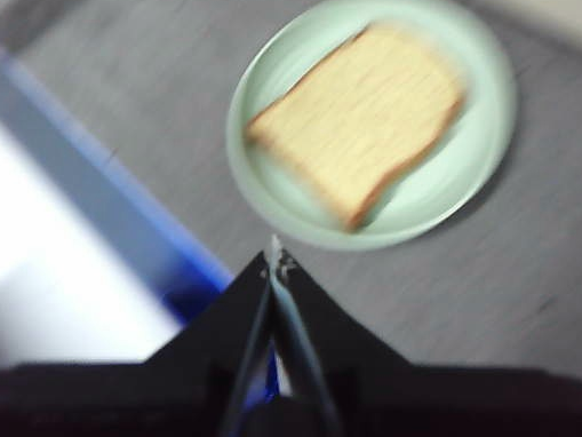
Please work out how wide the bread near [377, 102] is.
14.2 centimeters.

Along the viewing direction, how far away is the bread near [377, 102]?
38.4 centimeters.

